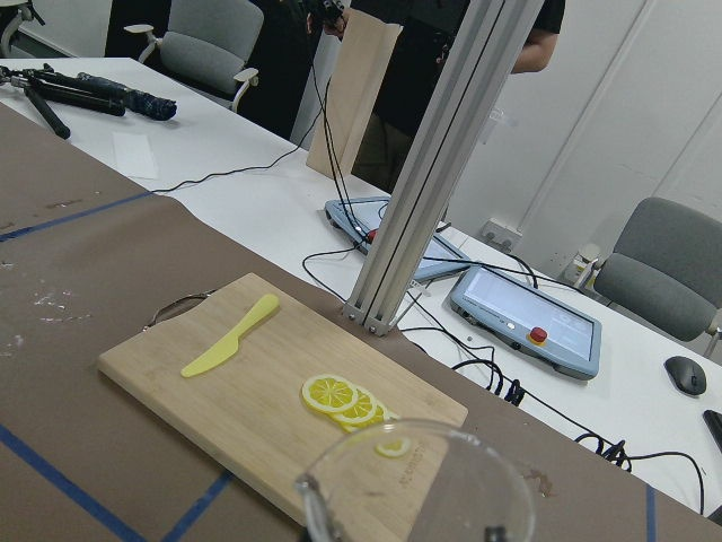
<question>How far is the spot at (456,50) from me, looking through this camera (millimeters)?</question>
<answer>525</answer>
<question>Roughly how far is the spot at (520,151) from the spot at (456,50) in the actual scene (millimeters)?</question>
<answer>2003</answer>
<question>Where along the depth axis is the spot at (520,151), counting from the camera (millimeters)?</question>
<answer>2399</answer>
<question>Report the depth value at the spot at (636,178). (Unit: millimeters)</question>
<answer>2245</answer>
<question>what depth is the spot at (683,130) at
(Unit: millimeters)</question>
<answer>2107</answer>
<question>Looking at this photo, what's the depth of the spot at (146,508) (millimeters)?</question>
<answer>415</answer>
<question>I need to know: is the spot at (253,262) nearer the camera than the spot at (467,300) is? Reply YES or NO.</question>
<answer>YES</answer>
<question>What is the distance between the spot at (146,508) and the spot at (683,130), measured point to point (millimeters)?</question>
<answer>2365</answer>
